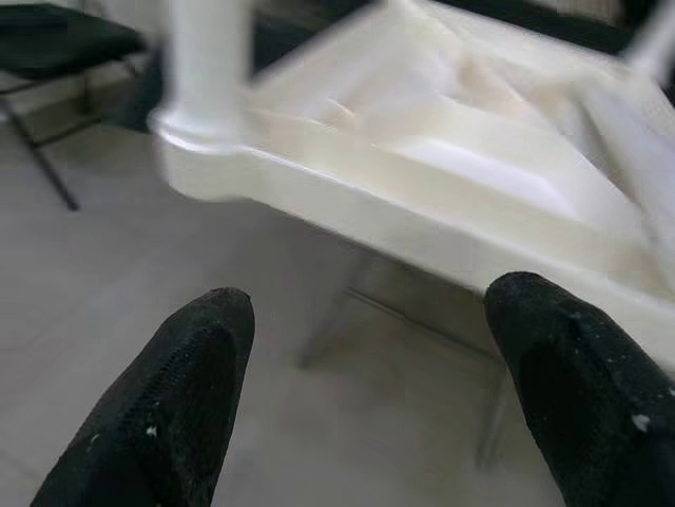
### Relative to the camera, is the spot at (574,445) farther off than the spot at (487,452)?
No.

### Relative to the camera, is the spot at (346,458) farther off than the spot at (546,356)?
Yes.

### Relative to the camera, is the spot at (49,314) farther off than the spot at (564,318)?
Yes.

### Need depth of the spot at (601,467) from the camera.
Estimated at 2.4 inches.

